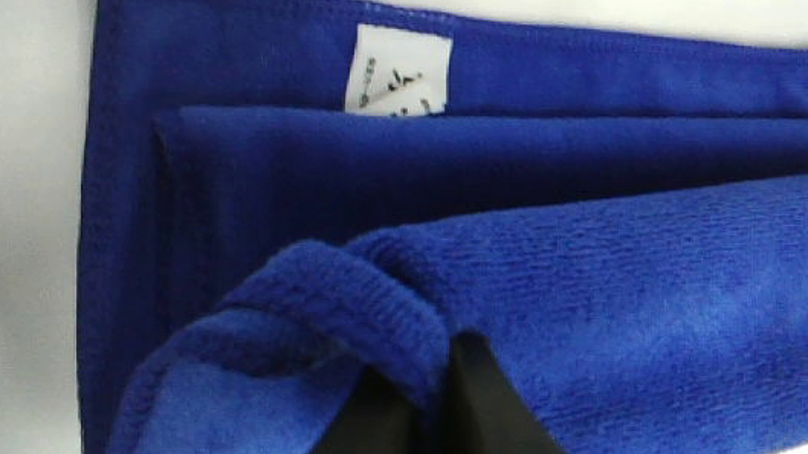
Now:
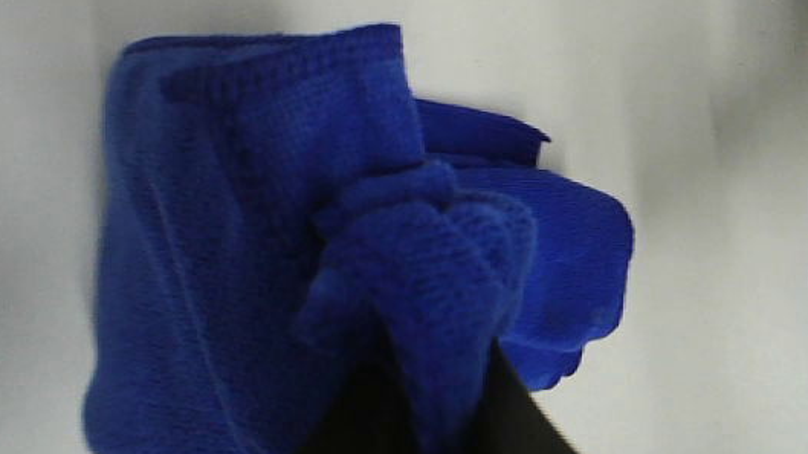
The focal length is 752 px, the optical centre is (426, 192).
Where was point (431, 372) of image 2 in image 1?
moved
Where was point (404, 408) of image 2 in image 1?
on the gripper
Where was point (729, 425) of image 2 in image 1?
out of view
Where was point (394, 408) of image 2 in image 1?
on the gripper
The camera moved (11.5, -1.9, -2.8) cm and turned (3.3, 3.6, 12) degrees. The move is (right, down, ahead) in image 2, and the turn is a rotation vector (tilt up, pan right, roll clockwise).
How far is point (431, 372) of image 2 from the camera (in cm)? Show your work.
Match in image 1: it moved, so can't triangulate
Depth by eye ~ 9.8 cm
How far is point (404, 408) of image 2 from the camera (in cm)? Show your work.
Match in image 1: it moves with the camera, so can't triangulate
Depth by eye ~ 9.8 cm
